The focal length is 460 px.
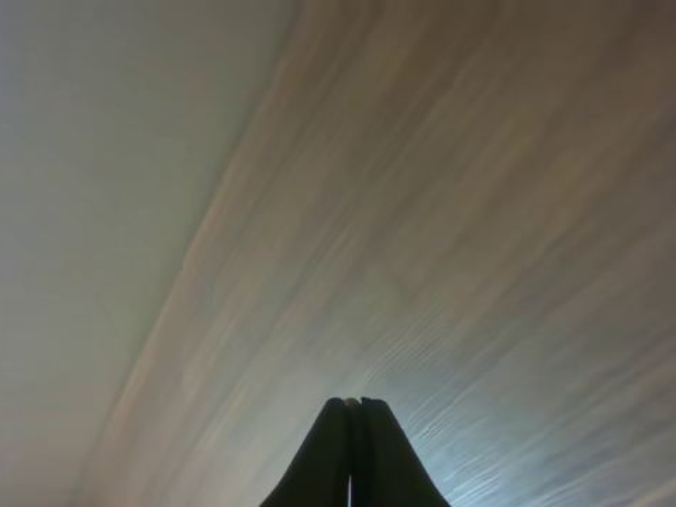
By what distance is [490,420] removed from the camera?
268 mm

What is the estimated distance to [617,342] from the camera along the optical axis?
8.70 inches

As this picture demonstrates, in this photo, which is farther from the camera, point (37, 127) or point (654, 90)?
point (37, 127)

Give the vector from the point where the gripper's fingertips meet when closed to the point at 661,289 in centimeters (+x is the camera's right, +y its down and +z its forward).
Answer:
(15.0, -1.7, 11.5)

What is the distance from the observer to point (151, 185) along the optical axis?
1.878 feet

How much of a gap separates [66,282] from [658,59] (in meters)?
0.659

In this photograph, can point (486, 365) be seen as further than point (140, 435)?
No

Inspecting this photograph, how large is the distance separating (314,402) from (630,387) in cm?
25.1

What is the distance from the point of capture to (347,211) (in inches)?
15.45

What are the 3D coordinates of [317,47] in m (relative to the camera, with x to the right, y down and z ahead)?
(-0.020, -0.207, 0.457)

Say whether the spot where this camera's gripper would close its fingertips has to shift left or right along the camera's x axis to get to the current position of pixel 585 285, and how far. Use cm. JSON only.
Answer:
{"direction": "right", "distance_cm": 12.7}

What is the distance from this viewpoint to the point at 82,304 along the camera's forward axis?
643mm

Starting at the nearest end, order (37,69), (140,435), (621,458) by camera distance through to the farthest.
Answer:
(621,458)
(37,69)
(140,435)

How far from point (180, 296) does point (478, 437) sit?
18.85 inches

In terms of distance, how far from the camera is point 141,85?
49.2 centimetres

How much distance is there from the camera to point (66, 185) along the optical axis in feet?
1.730

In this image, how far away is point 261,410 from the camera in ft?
1.492

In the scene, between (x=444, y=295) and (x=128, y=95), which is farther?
(x=128, y=95)

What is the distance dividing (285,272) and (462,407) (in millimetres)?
226

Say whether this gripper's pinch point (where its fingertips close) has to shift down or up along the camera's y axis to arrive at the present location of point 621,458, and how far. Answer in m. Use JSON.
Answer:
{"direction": "down", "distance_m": 0.065}

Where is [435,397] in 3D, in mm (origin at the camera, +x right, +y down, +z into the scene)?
(65, 96, 300)

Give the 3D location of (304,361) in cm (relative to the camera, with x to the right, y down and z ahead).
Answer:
(-2.9, 9.6, 41.1)

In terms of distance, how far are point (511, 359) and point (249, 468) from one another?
1.021ft

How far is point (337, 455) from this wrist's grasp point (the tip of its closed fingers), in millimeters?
26

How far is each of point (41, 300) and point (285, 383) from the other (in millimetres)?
387

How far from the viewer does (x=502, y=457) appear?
260mm

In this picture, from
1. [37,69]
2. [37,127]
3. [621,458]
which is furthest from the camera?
[37,127]
